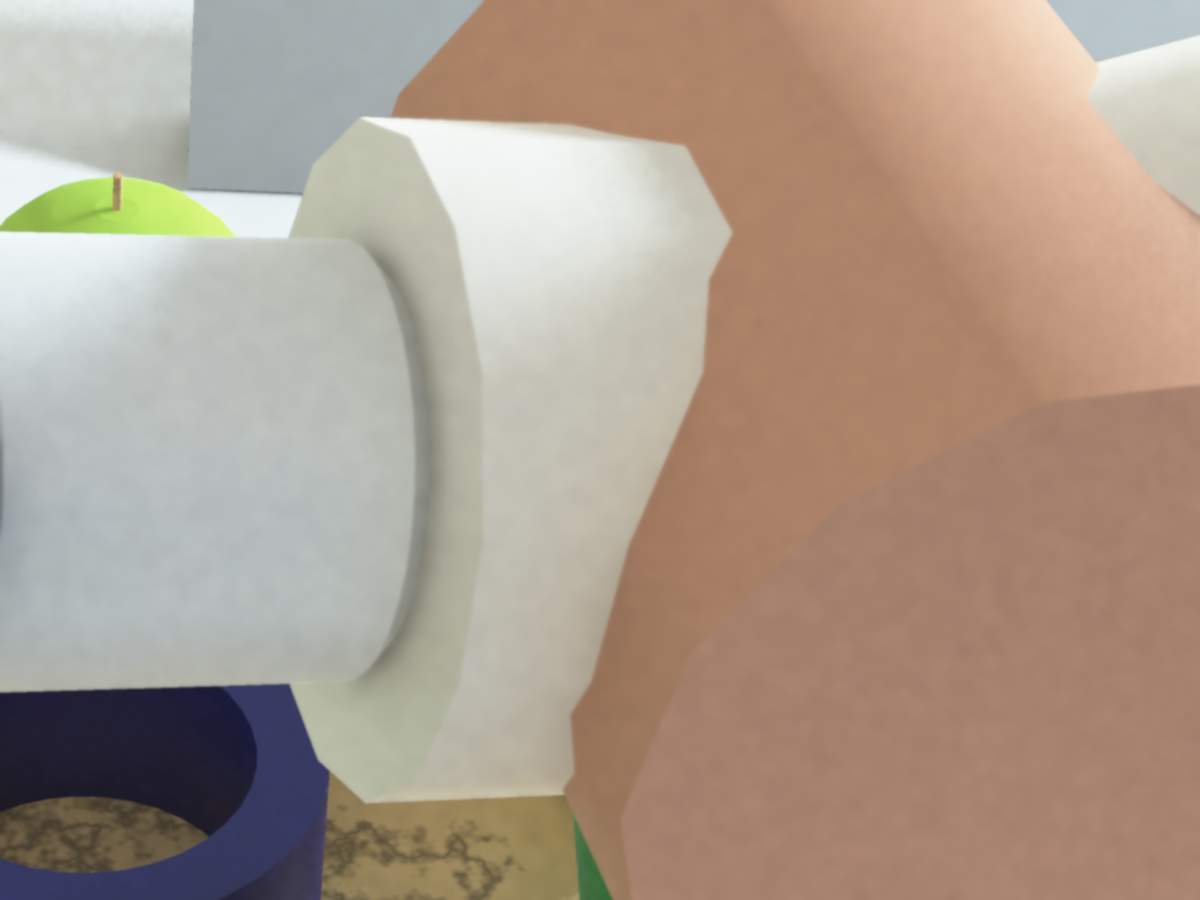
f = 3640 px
which nearer the point at (218, 72) vs the point at (54, 190): the point at (54, 190)
foreground pick, the point at (268, 233) vs the point at (674, 348): the point at (674, 348)
the point at (43, 695)/the point at (949, 552) closer to camera: the point at (949, 552)
the point at (633, 861) camera distance: 418 millimeters
3D distance between the point at (54, 190) and the point at (218, 72): 1332 millimeters
